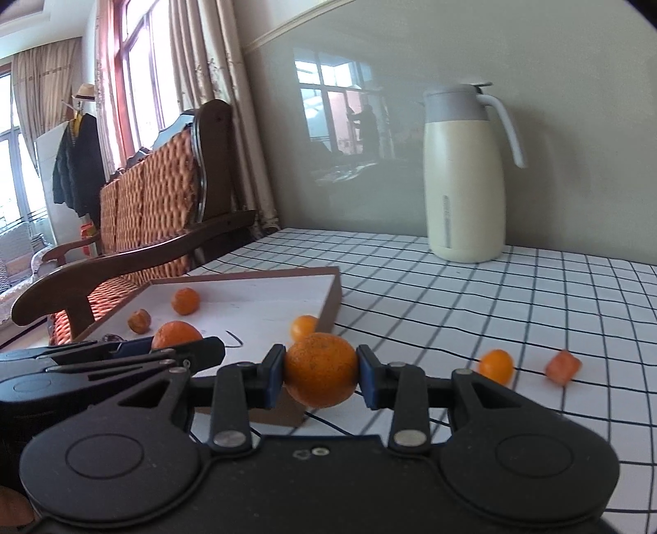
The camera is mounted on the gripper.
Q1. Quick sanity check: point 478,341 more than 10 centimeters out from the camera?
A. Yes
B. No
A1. A. Yes

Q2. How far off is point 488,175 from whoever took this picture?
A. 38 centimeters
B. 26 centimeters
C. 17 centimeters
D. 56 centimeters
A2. A. 38 centimeters

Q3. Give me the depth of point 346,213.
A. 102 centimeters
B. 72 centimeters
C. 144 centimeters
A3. B. 72 centimeters

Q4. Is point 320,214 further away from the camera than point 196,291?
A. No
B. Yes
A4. B. Yes

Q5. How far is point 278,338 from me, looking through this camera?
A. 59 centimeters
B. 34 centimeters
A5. B. 34 centimeters

